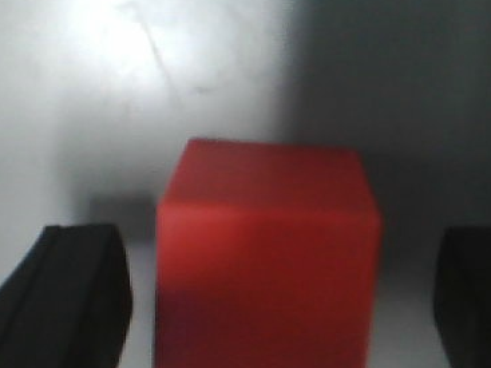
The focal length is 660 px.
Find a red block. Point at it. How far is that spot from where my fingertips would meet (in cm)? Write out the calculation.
Where the fingertips would meet: at (272, 262), depth ~ 12.0 cm
Red block: at (269, 229), depth ~ 10.1 cm
Ahead = object depth - fingertip depth = 10.1 - 12.0 = -1.9 cm
Right of the fingertips ~ 0.0 cm
Down from the fingertips ~ -1.0 cm
Distance = sqrt(ahead**2 + right**2 + down**2) = sqrt((-1.9)**2 + 0.0**2 + (-1.0)**2) = 2.1 cm
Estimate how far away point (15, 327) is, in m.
0.08
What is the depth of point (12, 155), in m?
0.14
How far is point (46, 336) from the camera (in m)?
0.09
